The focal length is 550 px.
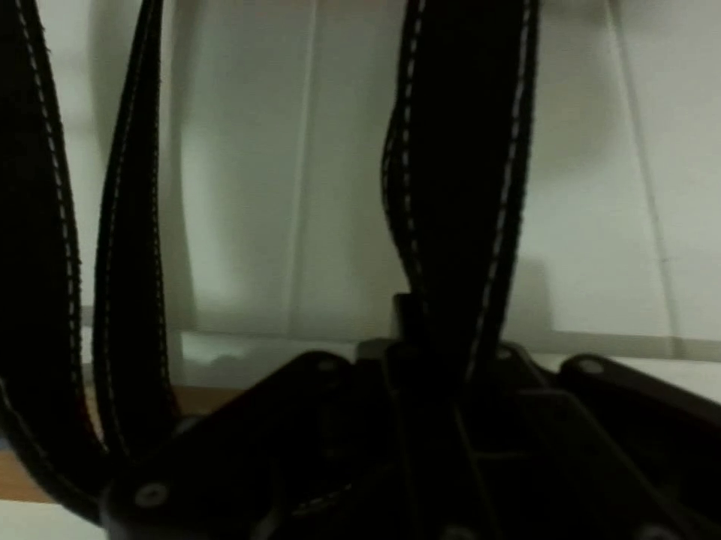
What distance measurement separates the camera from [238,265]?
0.247 metres

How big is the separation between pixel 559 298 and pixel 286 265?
4.84 inches

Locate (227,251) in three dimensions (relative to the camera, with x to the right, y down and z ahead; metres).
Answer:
(-0.061, -0.008, 0.249)

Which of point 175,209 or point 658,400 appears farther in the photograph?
point 175,209

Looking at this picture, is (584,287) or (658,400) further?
(584,287)

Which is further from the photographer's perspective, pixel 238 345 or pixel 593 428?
pixel 238 345

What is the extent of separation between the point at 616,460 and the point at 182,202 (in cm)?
21.6

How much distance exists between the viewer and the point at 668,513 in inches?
2.98

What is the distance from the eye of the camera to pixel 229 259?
9.77 inches

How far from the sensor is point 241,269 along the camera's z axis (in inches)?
9.72

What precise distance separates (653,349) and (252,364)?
0.171m

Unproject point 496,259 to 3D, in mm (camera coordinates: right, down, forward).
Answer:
(29, -2, 123)

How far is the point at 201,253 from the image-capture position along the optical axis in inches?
9.79

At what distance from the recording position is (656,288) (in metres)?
0.258

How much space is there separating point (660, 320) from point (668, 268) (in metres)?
0.025

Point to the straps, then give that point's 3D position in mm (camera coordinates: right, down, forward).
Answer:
(466,150), at (23, -26, 123)

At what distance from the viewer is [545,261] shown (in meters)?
0.259

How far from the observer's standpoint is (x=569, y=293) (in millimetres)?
254
